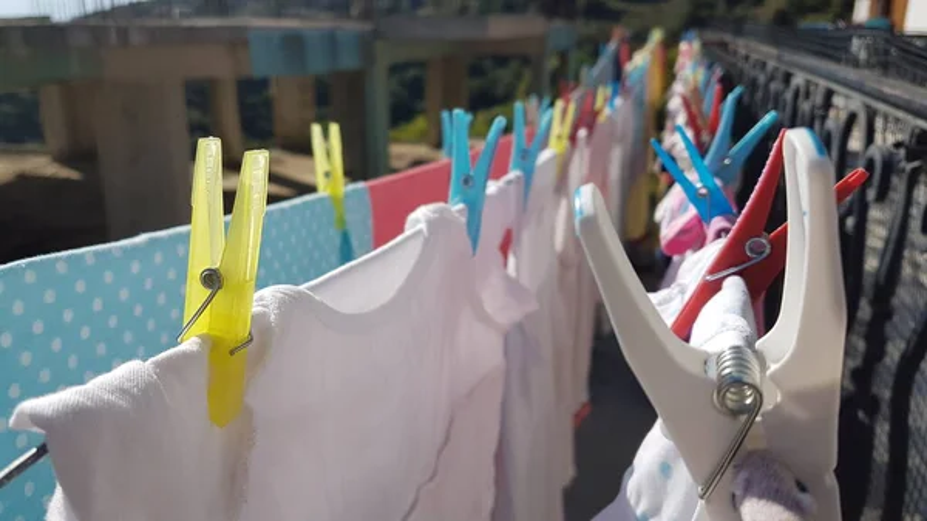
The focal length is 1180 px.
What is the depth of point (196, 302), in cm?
31.2
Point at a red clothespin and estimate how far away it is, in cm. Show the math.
Pixel: (753, 243)
Edges: (675, 334), (858, 169)
Apparent size = √((858 − 675)² + (334 − 169)²) = 246 px
Actual size ≈ 7.6 cm
Distance = focal length × actual size ÷ apparent size = 1180 × 7.6 ÷ 246 = 36.5 cm
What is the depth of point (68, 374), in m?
0.364
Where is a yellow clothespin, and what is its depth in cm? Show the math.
Pixel: (224, 271)
Edges: (221, 144), (221, 425)
Apparent size = 425 − 144 = 281 px
Actual size ≈ 7.4 cm
Distance = focal length × actual size ÷ apparent size = 1180 × 7.4 ÷ 281 = 31.1 cm
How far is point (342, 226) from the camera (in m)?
0.498
